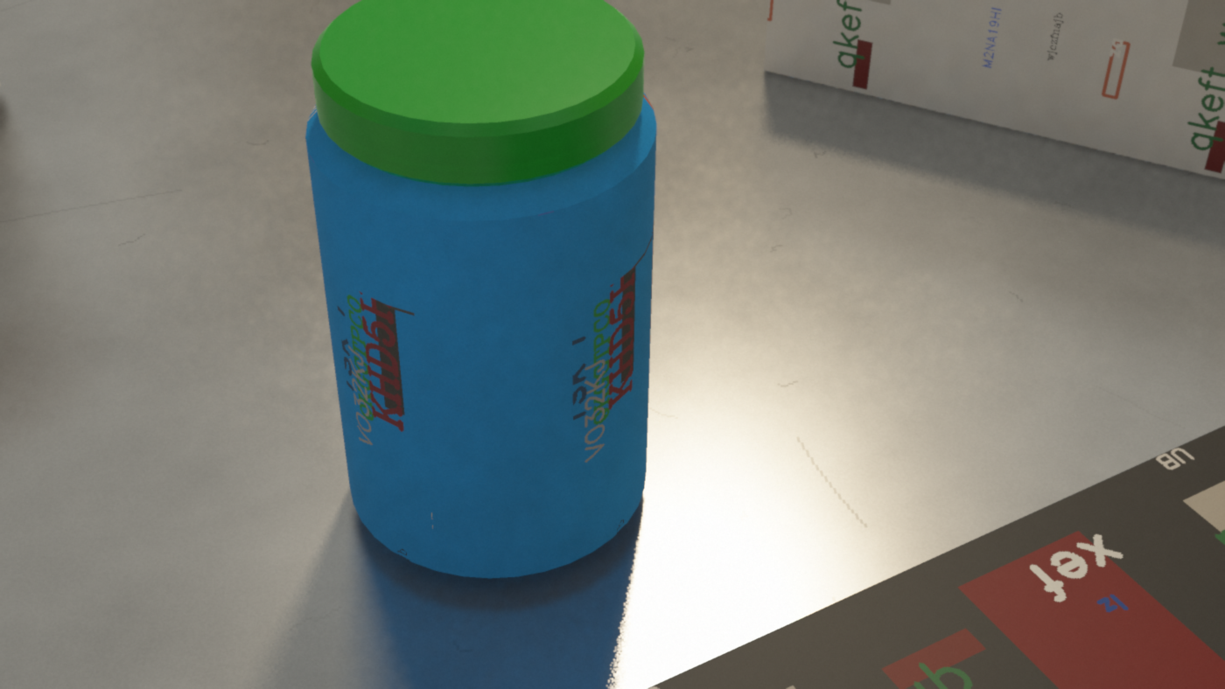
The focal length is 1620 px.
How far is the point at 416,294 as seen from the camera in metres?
0.35

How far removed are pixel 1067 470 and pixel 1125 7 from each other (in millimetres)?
179

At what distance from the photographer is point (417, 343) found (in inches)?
13.94

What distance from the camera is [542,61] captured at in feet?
1.12

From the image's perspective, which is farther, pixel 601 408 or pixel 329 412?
pixel 329 412

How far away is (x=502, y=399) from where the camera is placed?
1.186 feet

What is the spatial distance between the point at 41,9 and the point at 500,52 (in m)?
0.37

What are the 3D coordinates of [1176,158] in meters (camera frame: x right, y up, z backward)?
(0.193, 0.064, -0.555)

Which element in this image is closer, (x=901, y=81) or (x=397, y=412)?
(x=397, y=412)

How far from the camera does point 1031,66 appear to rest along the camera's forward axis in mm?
560

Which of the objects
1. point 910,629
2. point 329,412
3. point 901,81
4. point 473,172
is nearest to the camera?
point 473,172

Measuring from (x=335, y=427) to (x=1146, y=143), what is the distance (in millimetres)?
296

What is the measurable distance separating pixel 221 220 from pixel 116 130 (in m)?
0.07

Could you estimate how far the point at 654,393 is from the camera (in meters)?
0.46

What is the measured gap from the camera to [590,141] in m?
0.33

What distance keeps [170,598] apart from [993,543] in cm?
20.1

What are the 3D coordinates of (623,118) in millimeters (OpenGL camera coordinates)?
(2, 48, -341)

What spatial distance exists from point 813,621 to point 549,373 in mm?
82

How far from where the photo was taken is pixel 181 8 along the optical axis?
64.5 centimetres

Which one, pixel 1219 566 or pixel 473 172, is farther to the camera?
pixel 1219 566

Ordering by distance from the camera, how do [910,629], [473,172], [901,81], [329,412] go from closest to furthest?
[473,172] → [910,629] → [329,412] → [901,81]

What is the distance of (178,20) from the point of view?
2.091ft

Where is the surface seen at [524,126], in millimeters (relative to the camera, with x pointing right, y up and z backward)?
(-18, 44, -324)
